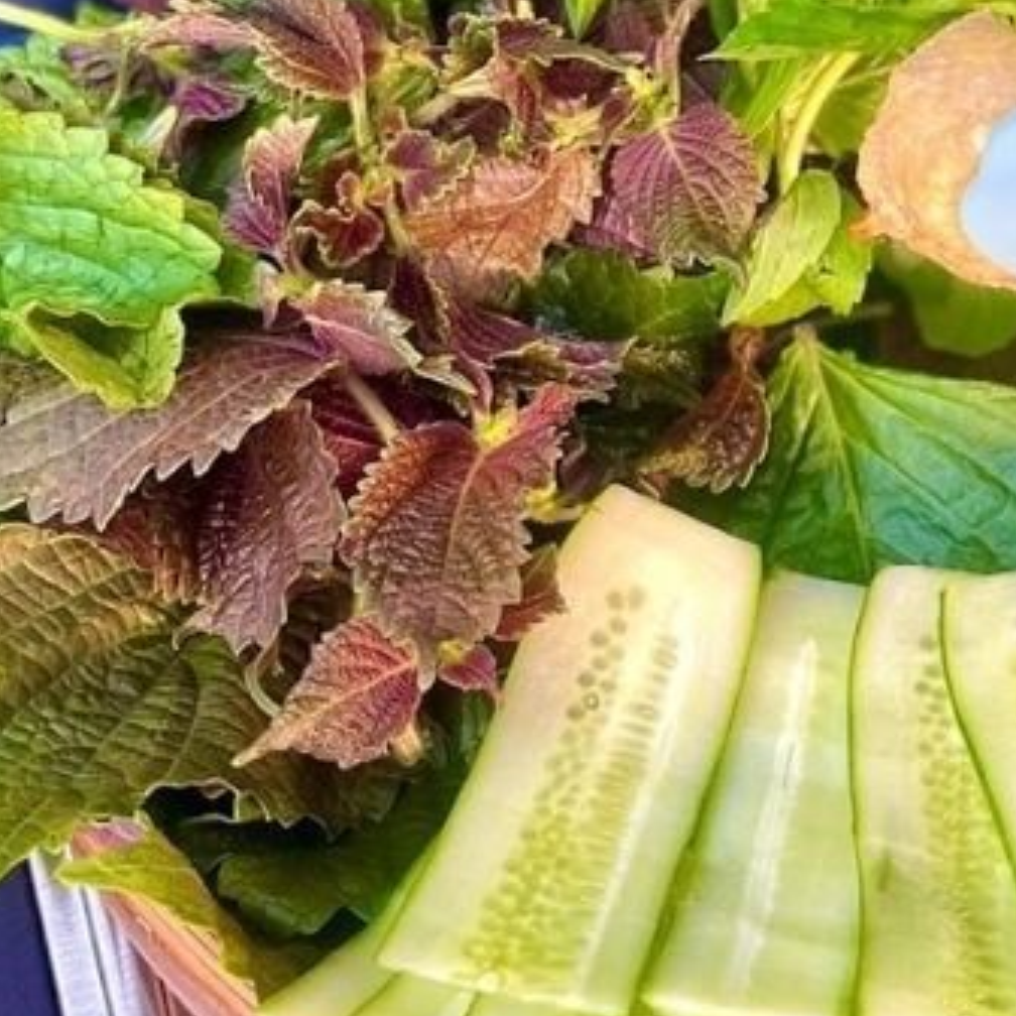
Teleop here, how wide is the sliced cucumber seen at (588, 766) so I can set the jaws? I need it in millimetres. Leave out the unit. 35
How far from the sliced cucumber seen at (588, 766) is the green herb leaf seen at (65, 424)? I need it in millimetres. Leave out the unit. 97
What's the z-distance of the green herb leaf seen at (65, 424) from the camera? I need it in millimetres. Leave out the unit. 568
